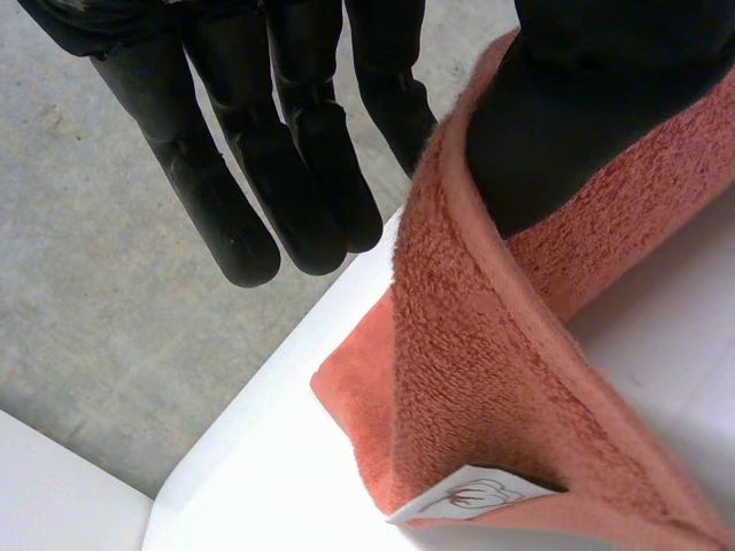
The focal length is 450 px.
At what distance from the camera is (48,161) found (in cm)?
55.7

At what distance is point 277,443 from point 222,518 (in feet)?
0.256

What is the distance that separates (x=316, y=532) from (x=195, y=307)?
0.428m

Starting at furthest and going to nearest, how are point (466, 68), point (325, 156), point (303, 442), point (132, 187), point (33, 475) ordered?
point (466, 68), point (132, 187), point (33, 475), point (303, 442), point (325, 156)

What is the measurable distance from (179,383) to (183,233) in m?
0.212

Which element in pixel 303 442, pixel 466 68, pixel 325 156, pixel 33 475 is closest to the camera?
pixel 325 156

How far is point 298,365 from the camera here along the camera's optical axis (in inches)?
20.88

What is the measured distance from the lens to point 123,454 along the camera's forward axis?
0.623 metres

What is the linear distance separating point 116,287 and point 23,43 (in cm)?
31.0

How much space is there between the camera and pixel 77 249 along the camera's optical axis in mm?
578

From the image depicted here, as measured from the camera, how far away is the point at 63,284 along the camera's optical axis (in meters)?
0.578

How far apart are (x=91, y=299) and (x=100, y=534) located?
28.3 cm

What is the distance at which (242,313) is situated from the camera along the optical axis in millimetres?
650

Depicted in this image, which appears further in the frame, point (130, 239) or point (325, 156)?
point (130, 239)

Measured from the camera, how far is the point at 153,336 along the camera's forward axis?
61.7 cm

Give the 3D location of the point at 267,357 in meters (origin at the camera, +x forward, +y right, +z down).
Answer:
(0.665, -0.150, 0.116)

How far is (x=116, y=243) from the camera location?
0.591m

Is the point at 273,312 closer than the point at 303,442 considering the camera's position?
No

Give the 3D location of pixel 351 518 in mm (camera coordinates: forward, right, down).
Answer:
(259, -10, 138)

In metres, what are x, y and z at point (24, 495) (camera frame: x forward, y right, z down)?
(0.476, -0.366, 0.230)

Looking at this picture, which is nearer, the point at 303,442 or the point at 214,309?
the point at 303,442

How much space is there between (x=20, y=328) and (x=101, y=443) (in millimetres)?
186

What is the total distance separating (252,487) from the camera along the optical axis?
1.289 ft
